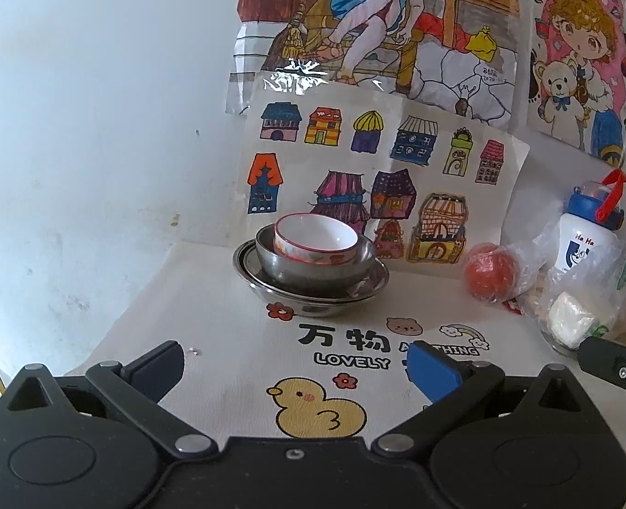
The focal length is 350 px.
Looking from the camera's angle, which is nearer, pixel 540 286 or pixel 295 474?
pixel 295 474

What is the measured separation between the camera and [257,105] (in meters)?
0.391

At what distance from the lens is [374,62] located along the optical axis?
372mm

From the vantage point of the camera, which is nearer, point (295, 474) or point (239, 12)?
point (295, 474)

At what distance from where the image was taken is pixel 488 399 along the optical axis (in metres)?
0.077

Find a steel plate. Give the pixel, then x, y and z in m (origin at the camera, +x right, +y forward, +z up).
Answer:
(310,301), at (-0.002, 0.305, -0.042)

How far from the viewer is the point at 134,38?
0.348 meters

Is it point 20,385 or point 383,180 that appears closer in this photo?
point 20,385

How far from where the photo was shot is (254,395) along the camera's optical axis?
0.231m

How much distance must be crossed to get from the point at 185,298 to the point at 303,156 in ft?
0.720

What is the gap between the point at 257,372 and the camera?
9.98 inches

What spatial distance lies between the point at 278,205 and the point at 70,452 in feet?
1.344

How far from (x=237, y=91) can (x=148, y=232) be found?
231 mm

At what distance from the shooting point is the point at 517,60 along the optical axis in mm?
363

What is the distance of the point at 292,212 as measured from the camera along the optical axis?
1.464ft

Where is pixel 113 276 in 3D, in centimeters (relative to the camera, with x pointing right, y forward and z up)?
(-31.3, 48.0, -3.4)

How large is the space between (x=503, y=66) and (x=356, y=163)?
25.6cm

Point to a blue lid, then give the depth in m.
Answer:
(591, 208), 0.366 m

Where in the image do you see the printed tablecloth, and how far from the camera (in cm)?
(338, 358), 28.3 cm

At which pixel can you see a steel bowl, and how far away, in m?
[315,270], 0.317 m

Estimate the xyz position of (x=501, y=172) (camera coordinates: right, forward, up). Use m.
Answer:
(0.265, 0.424, 0.115)
